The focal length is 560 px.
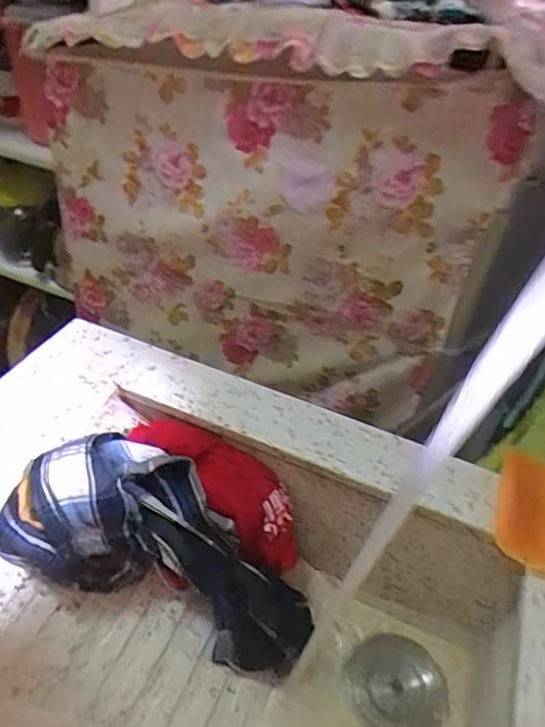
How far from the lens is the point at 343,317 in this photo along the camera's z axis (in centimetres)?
67.9

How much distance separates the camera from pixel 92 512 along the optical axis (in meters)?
0.480

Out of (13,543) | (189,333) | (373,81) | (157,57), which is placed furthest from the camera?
(189,333)

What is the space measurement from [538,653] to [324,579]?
26.6cm

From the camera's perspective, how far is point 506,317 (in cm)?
20.0

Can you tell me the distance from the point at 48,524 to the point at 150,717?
0.190 meters

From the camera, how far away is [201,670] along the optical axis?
521 millimetres

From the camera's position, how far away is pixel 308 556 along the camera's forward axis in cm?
64.0

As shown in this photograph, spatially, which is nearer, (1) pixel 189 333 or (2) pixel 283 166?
(2) pixel 283 166

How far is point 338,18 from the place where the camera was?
0.555 m

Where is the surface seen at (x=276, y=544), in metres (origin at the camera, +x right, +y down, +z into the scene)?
(0.004, 0.186, 0.572)

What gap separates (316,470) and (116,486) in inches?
7.61

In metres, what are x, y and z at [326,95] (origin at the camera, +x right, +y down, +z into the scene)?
(0.052, -0.257, 0.545)

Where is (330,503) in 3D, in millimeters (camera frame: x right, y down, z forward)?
(60, 145, 581)

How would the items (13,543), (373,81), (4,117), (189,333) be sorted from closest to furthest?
1. (13,543)
2. (373,81)
3. (189,333)
4. (4,117)

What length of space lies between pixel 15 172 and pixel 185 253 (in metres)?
0.638

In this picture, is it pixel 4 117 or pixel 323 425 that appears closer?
pixel 323 425

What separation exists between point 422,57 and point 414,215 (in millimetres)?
142

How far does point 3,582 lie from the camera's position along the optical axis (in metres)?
0.466

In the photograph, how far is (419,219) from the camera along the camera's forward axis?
0.576 m

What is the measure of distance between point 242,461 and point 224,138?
347 millimetres

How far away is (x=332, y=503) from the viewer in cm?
57.8
